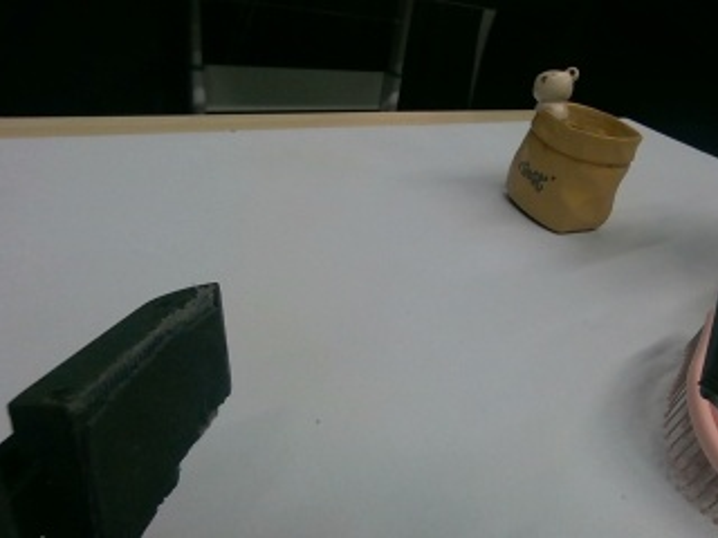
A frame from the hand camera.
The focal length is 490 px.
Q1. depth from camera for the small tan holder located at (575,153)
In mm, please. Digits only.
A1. 330

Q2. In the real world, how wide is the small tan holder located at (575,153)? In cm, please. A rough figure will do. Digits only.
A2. 7

